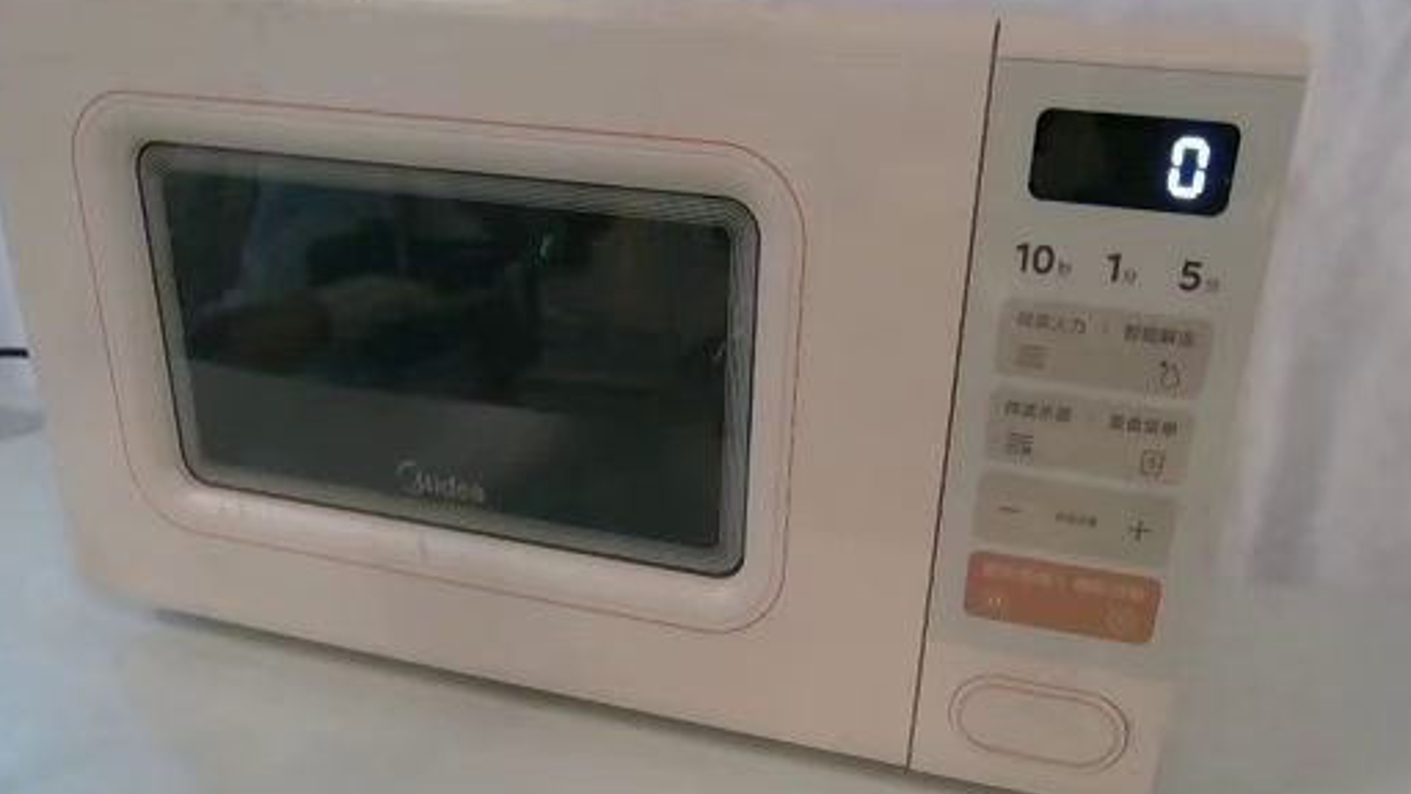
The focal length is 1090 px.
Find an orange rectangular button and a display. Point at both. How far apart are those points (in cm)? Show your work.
Orange rectangular button: pixel (1018, 591), depth ≈ 34.2 cm
Display: pixel (1147, 164), depth ≈ 28.9 cm
Difference across the image ≈ 12.0 cm
Depth difference = 34.2 - 28.9 = 5.3 cm
Total distance = √(difference across the image² + depth difference²) = √(12.0² + 5.3²) = 13.1 cm
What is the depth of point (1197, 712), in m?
0.452
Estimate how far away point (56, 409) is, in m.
0.416
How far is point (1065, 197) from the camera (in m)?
0.297
